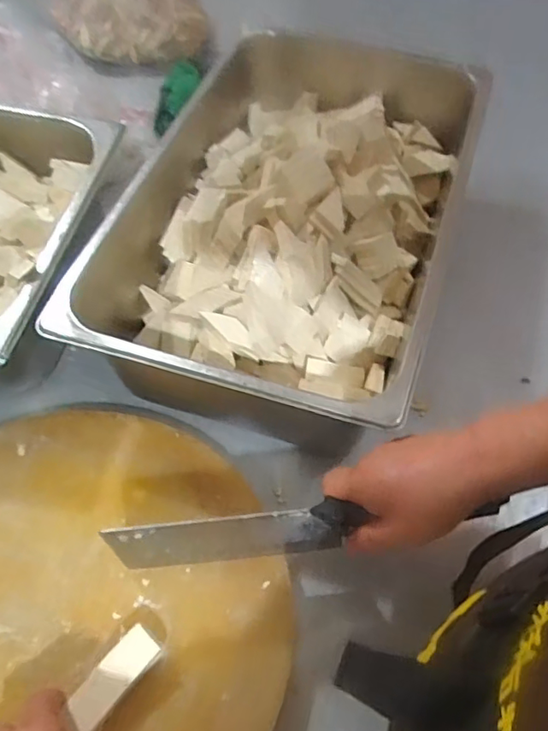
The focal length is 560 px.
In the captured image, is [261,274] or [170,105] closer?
[261,274]

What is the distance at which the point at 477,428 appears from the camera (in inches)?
15.14

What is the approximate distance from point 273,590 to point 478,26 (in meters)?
1.496

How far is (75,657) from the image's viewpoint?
0.443 meters

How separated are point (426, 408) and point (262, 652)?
30.1cm

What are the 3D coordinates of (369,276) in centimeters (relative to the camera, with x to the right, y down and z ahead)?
(10.1, -9.1, 59.5)

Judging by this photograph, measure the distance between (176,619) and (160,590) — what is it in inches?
1.13

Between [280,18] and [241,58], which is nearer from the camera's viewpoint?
[241,58]

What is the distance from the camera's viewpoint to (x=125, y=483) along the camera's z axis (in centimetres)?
52.7

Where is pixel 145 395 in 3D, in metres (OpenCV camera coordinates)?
(-0.132, 0.033, 0.591)

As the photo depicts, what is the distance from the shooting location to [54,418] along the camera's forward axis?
564 mm

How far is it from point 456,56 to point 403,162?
3.382 feet

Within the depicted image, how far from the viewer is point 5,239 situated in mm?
592

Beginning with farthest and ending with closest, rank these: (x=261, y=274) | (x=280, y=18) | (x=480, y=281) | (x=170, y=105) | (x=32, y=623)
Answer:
(x=280, y=18), (x=170, y=105), (x=480, y=281), (x=261, y=274), (x=32, y=623)

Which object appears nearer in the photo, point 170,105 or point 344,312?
point 344,312

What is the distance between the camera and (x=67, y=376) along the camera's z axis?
618 mm

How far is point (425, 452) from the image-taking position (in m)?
0.398

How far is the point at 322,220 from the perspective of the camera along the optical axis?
59.3cm

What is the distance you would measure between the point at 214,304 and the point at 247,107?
1.208 feet

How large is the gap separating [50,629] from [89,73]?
0.843 metres

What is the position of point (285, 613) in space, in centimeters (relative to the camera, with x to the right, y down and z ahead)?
(1.0, 20.9, 45.6)

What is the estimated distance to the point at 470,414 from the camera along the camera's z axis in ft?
1.946

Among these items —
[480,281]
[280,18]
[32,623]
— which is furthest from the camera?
[280,18]
